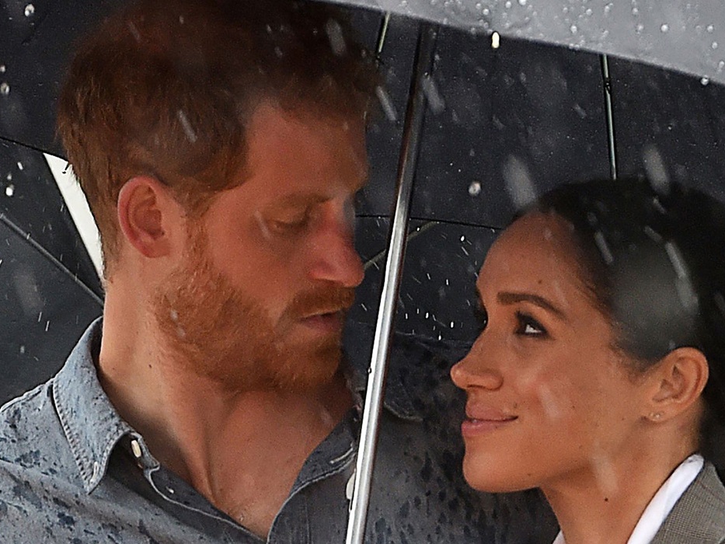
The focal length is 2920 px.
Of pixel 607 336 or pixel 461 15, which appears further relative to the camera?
pixel 607 336

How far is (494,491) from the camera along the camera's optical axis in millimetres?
5447

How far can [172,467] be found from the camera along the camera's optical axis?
563 centimetres

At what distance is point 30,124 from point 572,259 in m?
1.54

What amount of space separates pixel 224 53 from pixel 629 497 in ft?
4.03

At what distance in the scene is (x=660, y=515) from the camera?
17.7 feet

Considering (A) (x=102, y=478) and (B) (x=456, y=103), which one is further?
(B) (x=456, y=103)

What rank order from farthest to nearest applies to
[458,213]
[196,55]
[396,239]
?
[458,213], [196,55], [396,239]

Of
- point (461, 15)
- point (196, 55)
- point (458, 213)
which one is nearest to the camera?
point (461, 15)

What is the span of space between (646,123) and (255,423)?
1.26 meters

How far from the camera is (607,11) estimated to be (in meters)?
3.40

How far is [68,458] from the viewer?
5359mm

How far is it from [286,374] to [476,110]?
123cm

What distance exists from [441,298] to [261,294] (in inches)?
85.6

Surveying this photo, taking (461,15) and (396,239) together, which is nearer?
(461,15)

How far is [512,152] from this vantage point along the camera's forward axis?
6.87 meters

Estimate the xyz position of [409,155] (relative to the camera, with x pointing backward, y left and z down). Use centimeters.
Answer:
(-504, -8, -20)

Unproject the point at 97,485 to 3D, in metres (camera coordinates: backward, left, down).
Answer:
(-5.27, 0.48, 0.38)

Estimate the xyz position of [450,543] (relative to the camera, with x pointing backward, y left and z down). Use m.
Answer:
(-5.51, -0.17, 0.51)

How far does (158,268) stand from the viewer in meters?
5.87

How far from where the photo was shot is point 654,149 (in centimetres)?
655

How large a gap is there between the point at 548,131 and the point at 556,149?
3.2 inches

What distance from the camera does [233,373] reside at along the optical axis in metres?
5.76
